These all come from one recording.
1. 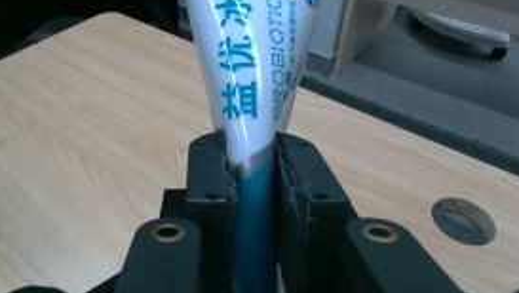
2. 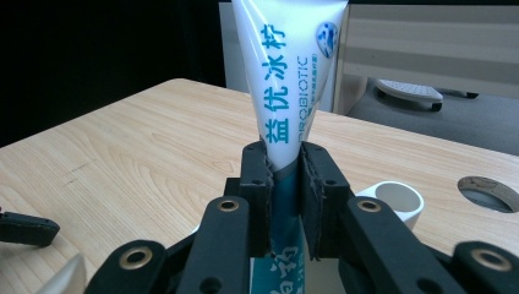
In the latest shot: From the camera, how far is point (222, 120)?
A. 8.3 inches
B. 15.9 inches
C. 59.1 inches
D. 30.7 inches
B
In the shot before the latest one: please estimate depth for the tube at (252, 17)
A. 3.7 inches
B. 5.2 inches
A
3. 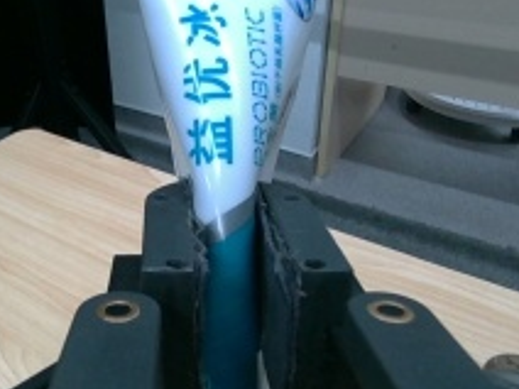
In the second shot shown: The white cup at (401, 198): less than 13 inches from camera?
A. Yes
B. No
A
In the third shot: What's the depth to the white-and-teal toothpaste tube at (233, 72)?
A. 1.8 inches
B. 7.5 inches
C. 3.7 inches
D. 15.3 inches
C
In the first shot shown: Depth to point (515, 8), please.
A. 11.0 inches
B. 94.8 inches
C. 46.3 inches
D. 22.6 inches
C
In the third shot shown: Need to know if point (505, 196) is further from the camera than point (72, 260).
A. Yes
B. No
A
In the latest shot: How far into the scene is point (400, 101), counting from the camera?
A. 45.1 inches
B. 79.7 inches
B
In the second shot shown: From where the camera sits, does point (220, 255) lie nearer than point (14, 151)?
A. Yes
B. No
A
